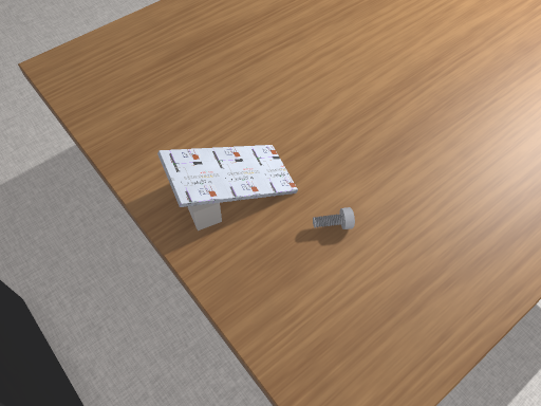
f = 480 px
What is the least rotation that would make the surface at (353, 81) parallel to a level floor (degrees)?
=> 0
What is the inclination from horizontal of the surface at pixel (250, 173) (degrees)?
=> 23
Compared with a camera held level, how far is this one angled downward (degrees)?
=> 59
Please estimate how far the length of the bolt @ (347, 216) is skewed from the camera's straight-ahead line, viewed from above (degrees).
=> 79
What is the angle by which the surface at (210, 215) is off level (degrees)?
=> 90
